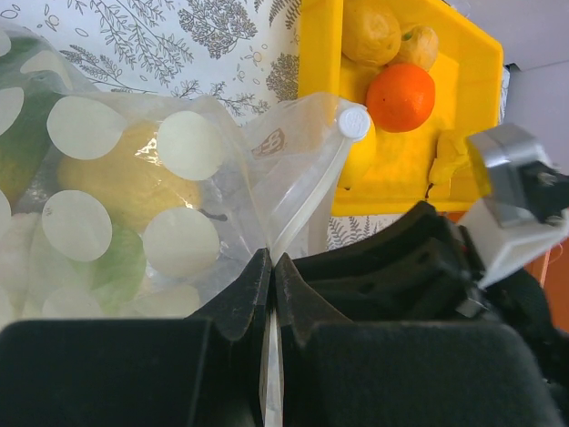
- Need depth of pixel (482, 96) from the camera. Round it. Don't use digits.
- Fifty-five centimetres
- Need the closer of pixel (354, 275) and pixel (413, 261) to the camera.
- Pixel (413, 261)
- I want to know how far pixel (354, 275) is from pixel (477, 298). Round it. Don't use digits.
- Eight centimetres
